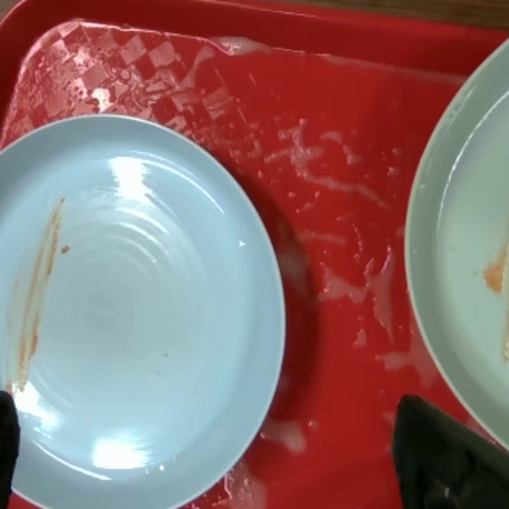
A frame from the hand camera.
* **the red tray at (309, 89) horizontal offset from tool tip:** Right by 5 cm
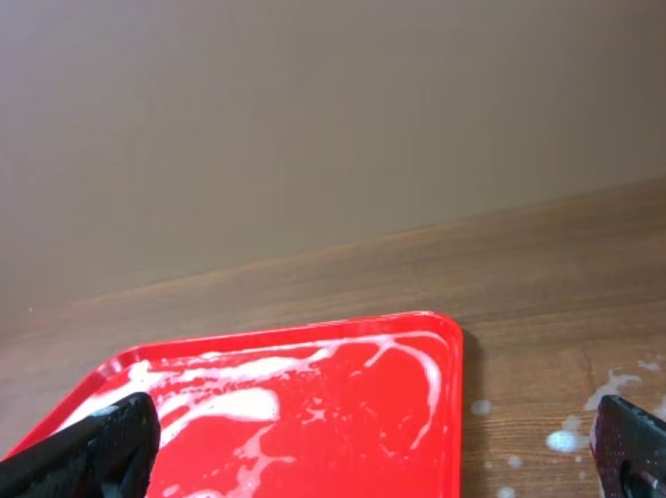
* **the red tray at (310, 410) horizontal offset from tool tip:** Left by 5 cm
